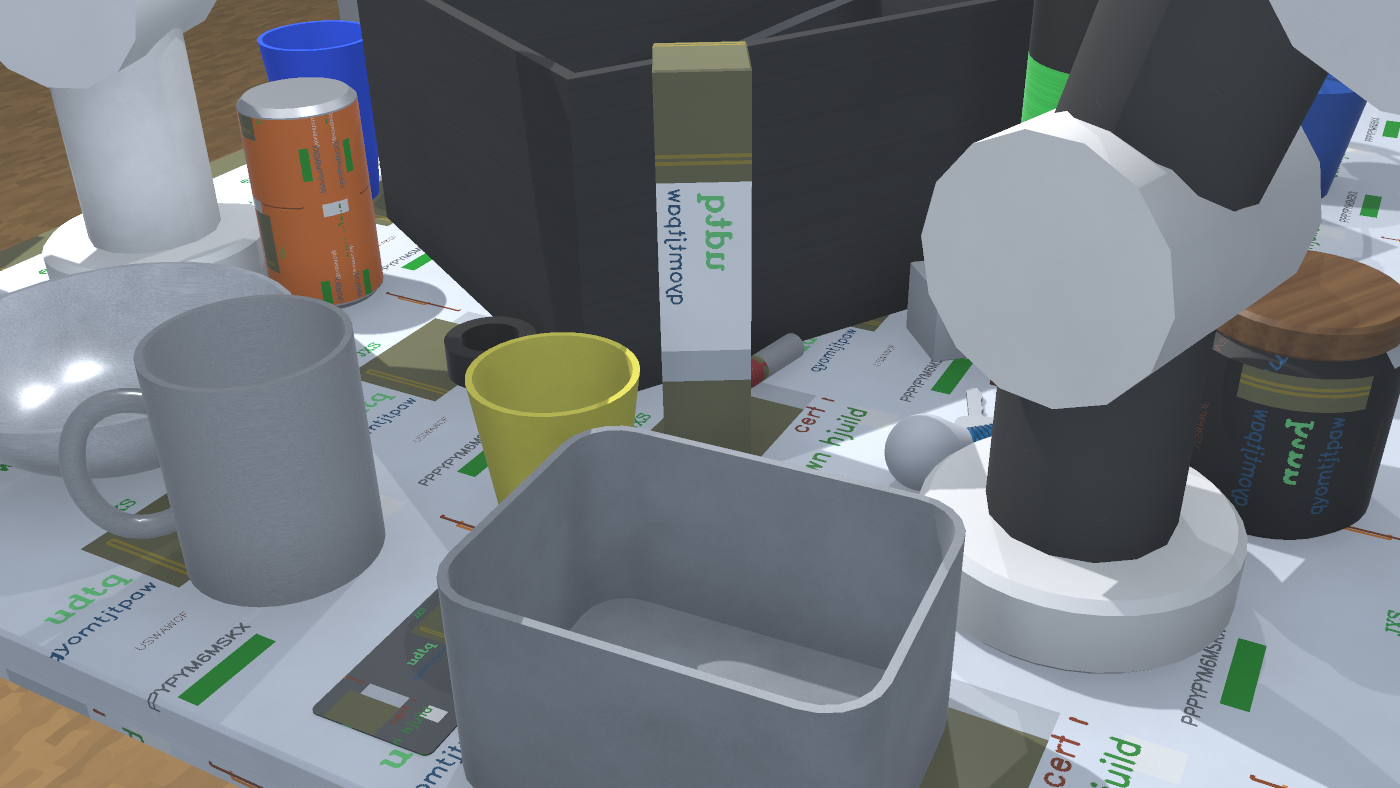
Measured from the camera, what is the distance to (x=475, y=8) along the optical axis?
2.886 feet

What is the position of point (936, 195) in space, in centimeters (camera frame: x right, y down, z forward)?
(8.3, -7.0, 47.5)

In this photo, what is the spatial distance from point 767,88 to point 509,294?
18.8 cm

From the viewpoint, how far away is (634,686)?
0.405m

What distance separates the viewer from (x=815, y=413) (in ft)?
2.242

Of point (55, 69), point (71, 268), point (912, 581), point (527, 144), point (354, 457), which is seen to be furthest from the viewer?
point (71, 268)

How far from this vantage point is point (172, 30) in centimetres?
75.2

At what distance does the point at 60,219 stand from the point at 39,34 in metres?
2.316

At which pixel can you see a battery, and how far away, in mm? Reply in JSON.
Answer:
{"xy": [775, 357], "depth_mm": 711}

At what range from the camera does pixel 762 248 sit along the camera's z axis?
27.90 inches

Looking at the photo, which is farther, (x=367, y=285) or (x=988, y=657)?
(x=367, y=285)

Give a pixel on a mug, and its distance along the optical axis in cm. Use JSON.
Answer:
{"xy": [249, 449], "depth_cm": 51.9}

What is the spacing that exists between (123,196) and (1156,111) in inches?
22.89

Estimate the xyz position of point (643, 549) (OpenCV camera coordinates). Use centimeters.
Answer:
(-2.2, 6.2, 53.8)

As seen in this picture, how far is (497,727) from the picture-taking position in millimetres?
443

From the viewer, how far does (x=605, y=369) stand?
58.5 cm

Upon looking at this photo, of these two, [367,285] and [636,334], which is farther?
[367,285]

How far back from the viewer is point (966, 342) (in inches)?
19.27

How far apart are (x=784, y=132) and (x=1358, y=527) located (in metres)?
0.324
